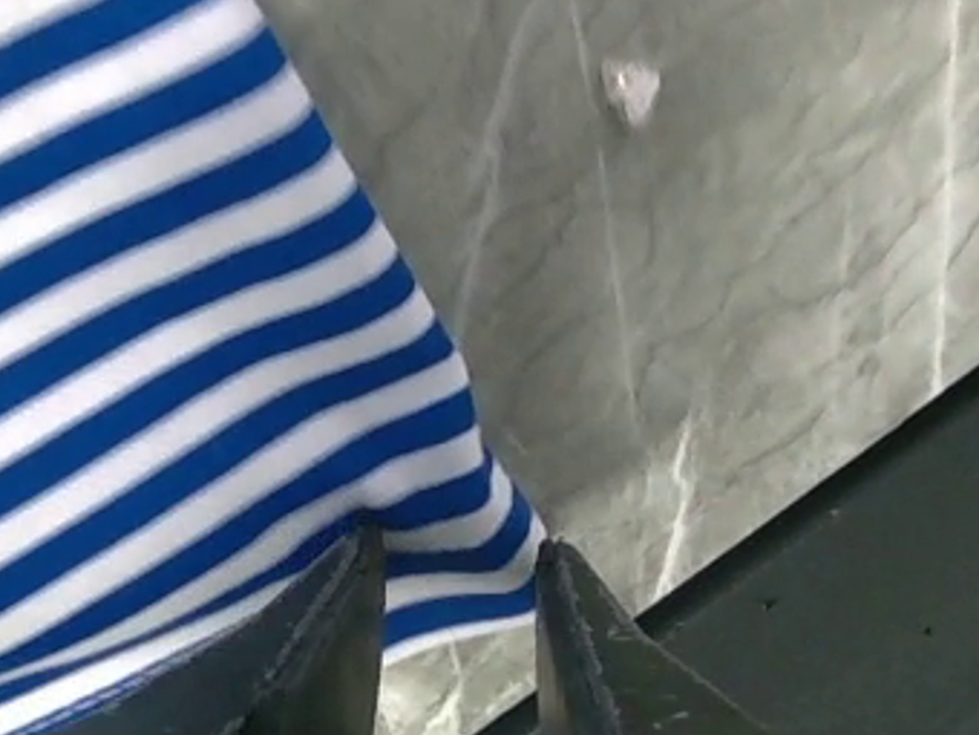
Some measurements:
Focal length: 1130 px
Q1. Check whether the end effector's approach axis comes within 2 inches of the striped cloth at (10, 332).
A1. no

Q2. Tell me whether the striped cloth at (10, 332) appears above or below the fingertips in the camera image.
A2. above

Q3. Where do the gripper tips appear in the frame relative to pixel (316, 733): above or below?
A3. above

